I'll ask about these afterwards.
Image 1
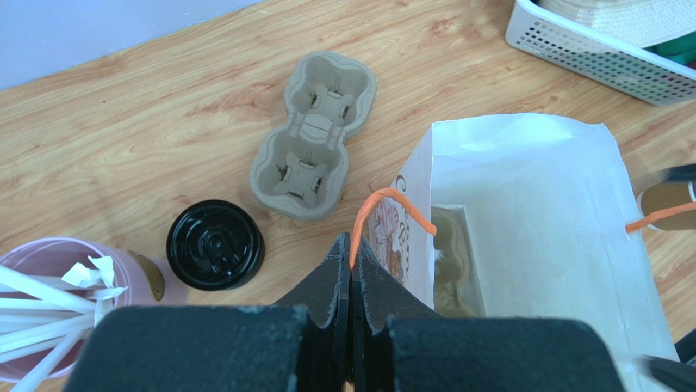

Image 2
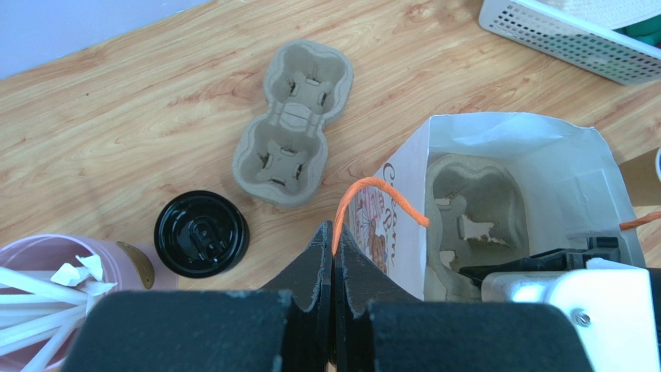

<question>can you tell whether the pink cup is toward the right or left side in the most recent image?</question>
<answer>left</answer>
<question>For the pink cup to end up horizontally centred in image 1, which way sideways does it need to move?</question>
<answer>right</answer>
